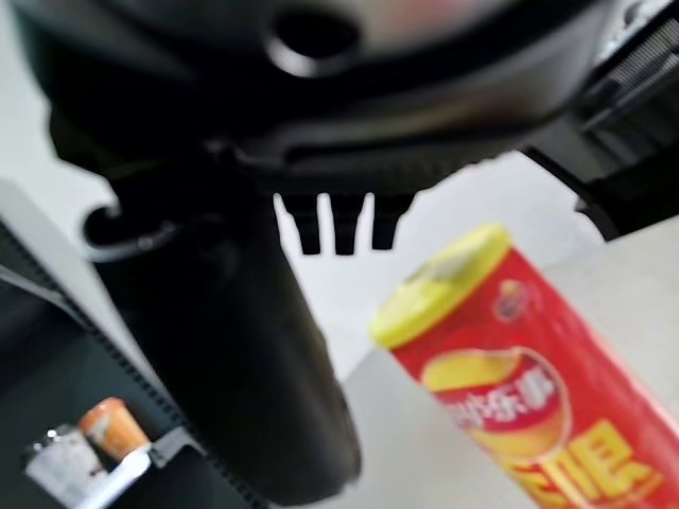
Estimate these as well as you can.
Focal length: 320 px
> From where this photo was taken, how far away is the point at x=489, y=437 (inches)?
5.0 in from the camera.
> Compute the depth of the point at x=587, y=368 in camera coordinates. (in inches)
4.5 in, roughly.
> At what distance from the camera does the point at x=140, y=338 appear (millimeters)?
I'd say 59 mm.
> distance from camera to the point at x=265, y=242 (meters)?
Approximately 0.065 m.
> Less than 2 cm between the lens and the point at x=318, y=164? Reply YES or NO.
NO
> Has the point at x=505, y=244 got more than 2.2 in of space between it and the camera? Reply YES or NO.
YES
